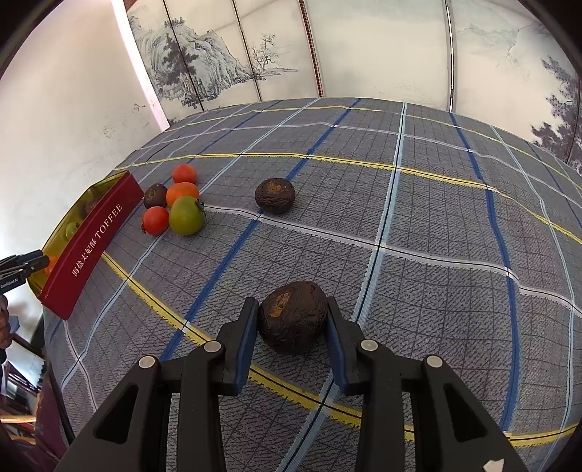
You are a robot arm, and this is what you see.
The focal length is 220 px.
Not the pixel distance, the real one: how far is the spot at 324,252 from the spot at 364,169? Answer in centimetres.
11.5

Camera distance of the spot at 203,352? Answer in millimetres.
71

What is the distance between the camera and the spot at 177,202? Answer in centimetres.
18.3

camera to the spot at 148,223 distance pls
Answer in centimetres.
19.7

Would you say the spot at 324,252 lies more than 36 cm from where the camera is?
No

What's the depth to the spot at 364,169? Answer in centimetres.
21.4

